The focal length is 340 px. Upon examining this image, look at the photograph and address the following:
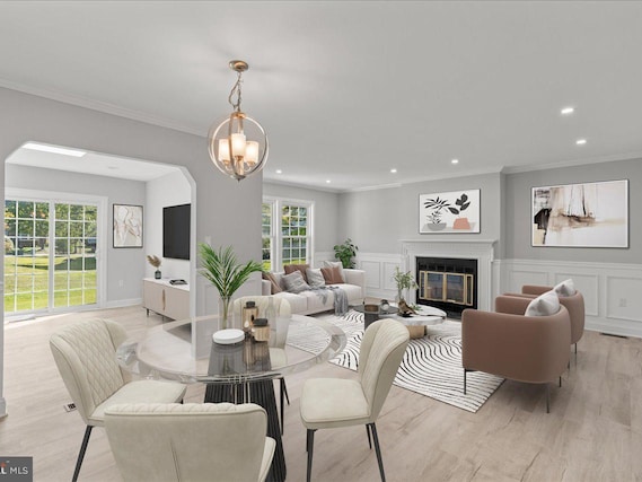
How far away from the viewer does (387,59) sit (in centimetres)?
227

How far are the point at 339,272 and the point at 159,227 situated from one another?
3.65 meters

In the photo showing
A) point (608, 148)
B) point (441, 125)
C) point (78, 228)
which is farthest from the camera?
point (78, 228)

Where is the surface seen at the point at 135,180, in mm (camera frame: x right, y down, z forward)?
(-3752, -1232, 6731)

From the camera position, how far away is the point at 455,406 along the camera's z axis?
9.05ft

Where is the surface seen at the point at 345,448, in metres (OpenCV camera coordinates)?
(0.16, 1.37, 2.21)

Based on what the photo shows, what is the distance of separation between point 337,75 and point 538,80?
1.53m

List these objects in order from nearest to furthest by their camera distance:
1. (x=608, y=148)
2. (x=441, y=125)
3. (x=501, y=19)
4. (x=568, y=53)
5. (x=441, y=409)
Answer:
(x=501, y=19) < (x=568, y=53) < (x=441, y=409) < (x=441, y=125) < (x=608, y=148)

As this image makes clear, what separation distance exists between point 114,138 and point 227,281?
2.09 meters

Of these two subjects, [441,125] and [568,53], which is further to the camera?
[441,125]

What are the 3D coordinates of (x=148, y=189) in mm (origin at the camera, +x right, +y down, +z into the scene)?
(-3559, -1067, 6847)

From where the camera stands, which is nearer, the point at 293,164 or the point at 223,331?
the point at 223,331

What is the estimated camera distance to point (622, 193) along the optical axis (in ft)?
15.8

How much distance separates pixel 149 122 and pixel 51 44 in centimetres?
127

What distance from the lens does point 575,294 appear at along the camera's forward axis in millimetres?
3882

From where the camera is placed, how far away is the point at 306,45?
2.09 metres

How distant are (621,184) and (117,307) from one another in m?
8.60

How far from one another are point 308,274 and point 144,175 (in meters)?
3.64

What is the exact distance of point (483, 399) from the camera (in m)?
2.88

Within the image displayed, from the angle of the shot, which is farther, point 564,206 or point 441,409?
point 564,206

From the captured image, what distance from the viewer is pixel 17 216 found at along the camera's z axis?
5.41 metres

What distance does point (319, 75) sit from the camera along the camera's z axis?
2.47 metres

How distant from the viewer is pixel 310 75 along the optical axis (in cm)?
247
